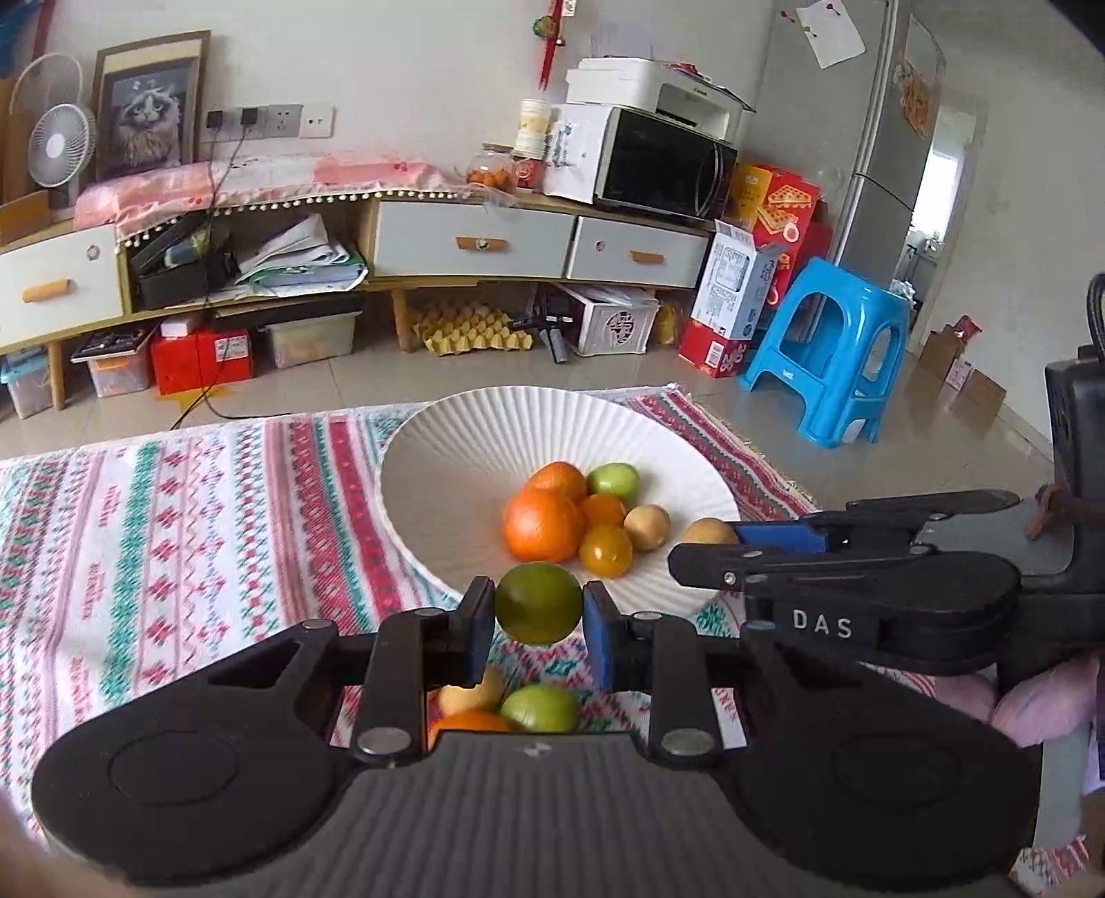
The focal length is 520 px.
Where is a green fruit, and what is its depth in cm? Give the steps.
Location: (538, 603)
Edge pixels: (538, 562), (538, 645)
Apparent size = 645 - 562 = 83 px
True size ≈ 2.5 cm
Distance = focal length * true size / apparent size = 520 * 2.5 / 83 = 15.7 cm
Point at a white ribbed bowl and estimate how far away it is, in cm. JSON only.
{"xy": [441, 470], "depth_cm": 30.7}
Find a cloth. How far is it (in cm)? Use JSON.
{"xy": [172, 539], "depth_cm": 24.4}
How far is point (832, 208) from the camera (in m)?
1.296
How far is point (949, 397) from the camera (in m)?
2.203
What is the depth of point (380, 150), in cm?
106.4
